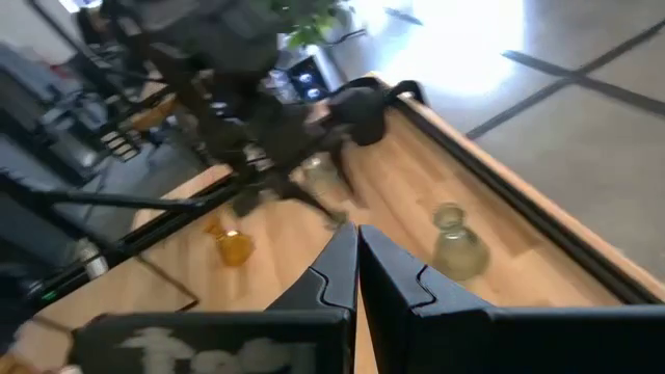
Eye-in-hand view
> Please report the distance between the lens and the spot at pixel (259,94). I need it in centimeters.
Estimated at 32.8 centimeters.
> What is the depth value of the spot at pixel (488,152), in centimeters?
Estimated at 170.4 centimeters.
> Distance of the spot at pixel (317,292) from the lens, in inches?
Close to 2.5 inches.
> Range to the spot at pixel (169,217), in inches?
Depth: 32.1 inches.
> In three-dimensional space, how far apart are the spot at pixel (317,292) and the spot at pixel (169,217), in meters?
Roughly 0.846 meters in a straight line.
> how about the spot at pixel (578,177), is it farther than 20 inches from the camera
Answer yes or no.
Yes.
